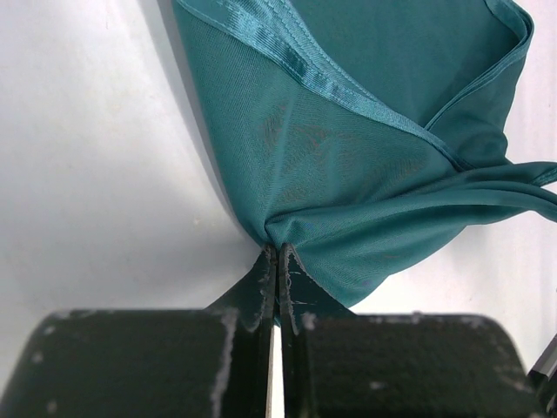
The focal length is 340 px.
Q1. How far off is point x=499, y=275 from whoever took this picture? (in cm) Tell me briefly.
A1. Point x=499, y=275 sits about 30.8 centimeters away.

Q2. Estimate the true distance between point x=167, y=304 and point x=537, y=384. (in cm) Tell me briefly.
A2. About 50.1 centimeters apart.

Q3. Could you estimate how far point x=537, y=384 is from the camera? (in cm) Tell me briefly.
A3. 42.4 centimeters, roughly.

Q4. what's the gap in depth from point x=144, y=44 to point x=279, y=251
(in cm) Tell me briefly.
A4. Just about 2.2 centimeters.

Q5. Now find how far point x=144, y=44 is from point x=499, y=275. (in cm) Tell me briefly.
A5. 33.3 centimeters

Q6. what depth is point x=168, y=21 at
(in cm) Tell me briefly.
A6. 11.9 centimeters or so.

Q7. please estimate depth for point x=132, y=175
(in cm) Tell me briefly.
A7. About 11.9 centimeters from the camera.

